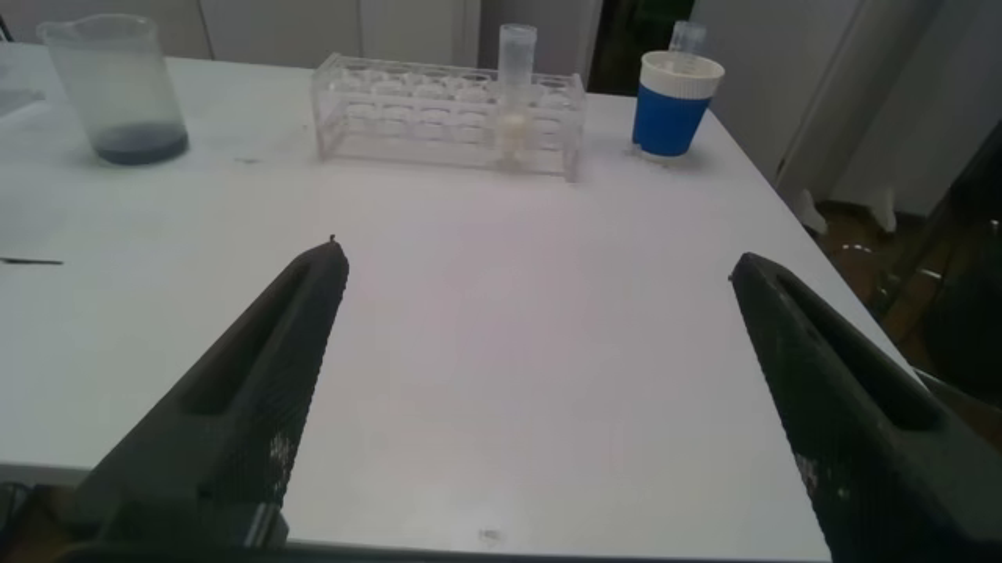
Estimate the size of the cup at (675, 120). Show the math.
Physical span ~ 9.9 cm
Edge pixels: (671, 157), (684, 53)
Span in the image = sqrt((684 - 671)**2 + (157 - 53)**2) = 105 px
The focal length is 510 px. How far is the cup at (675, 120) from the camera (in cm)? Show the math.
Depth = focal length * physical span / span in the image = 510 * 9.9 / 105 = 48.1 cm
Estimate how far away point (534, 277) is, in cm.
36.2
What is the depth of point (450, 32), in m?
1.023
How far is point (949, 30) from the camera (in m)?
1.486
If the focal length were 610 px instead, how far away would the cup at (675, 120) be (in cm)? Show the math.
Depth = focal length * physical span / span in the image = 610 * 9.9 / 105 = 57.5 cm
